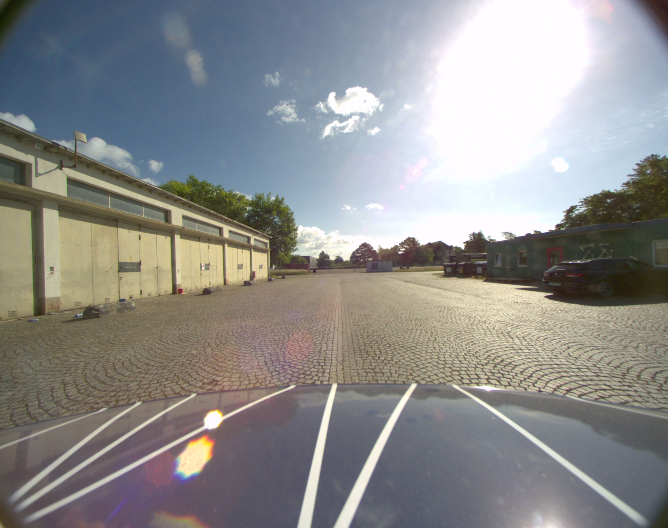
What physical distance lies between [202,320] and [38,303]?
542cm

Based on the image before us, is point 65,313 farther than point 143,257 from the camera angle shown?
No

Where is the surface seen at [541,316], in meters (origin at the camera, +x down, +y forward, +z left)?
(1.54, 7.21, -6.34)

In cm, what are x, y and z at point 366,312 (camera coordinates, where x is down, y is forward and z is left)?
(166, 859, -115)

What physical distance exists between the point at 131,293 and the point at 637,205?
49981mm

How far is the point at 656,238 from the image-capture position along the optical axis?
997 centimetres

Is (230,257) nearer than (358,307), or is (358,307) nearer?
(358,307)

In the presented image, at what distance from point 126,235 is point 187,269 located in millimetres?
4468

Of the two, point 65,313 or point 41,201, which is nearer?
point 41,201

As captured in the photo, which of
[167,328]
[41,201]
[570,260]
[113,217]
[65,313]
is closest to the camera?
[167,328]

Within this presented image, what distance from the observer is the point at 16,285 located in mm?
6995

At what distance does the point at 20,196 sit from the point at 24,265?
2.08 metres

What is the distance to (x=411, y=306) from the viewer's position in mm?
9154

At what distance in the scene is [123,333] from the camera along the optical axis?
5.92 m

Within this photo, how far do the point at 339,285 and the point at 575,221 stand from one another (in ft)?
115

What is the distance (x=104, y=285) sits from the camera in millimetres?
9610

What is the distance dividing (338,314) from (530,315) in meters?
6.20

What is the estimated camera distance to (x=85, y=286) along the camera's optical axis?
29.1 ft

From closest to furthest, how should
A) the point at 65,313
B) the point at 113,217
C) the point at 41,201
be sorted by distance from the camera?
the point at 41,201
the point at 65,313
the point at 113,217

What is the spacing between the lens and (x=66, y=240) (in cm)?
831

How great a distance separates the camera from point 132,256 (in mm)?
10974

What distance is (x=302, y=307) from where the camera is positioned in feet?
31.1

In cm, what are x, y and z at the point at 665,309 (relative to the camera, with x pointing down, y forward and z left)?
(134, 734, -1034)
